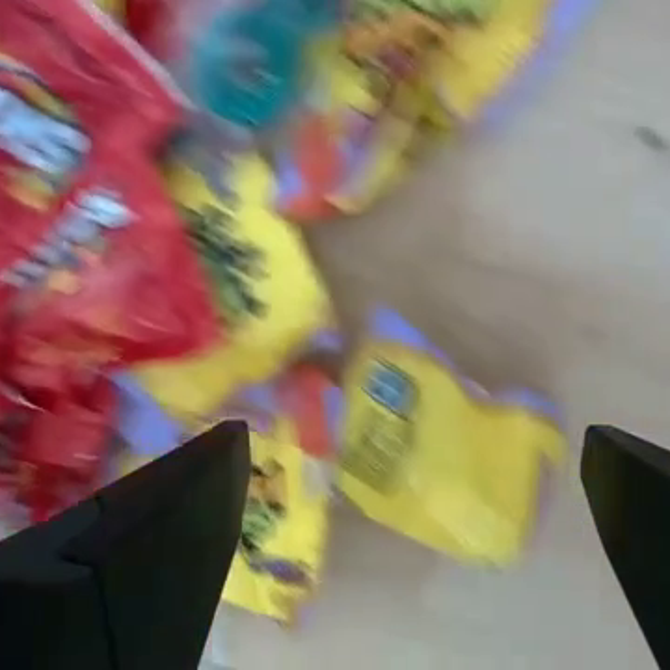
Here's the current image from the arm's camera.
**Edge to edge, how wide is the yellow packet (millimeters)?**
56

